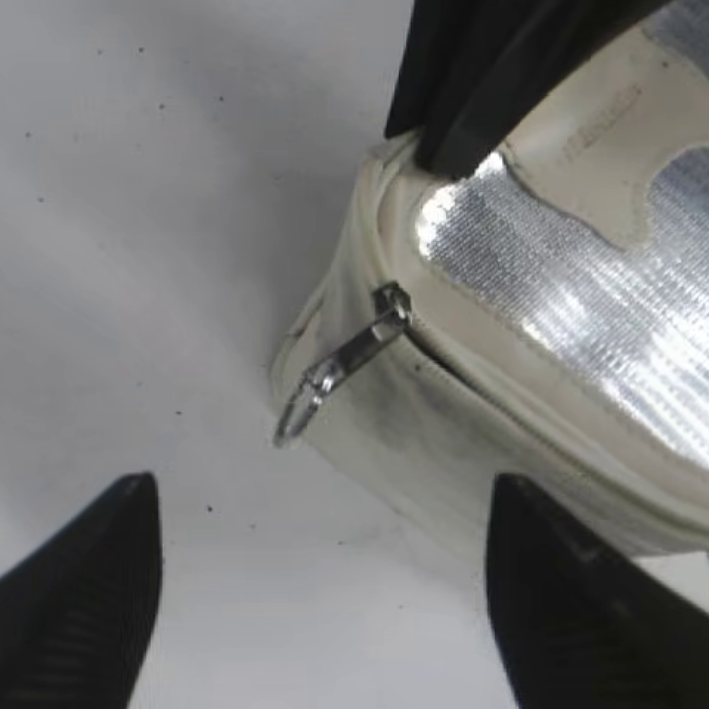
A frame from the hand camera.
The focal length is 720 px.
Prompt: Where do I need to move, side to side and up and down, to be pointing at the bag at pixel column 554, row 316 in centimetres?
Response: 5.9 cm to the right and 1.3 cm up

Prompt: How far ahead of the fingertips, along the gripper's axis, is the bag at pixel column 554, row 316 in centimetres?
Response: 7.4 cm

